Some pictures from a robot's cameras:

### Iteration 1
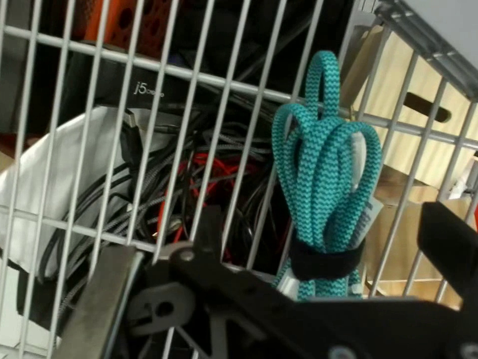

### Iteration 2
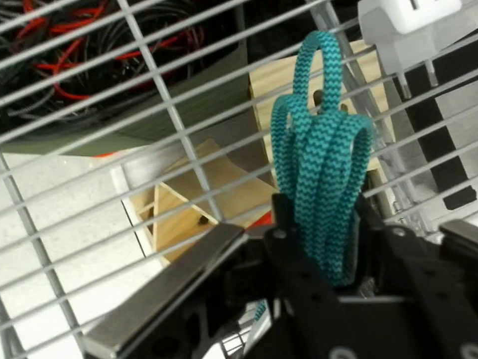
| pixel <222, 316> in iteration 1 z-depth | 0.09 meters |
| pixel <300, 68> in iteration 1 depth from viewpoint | 0.21 meters |
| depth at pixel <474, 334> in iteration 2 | 0.07 meters |
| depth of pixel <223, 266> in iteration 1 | 0.11 meters |
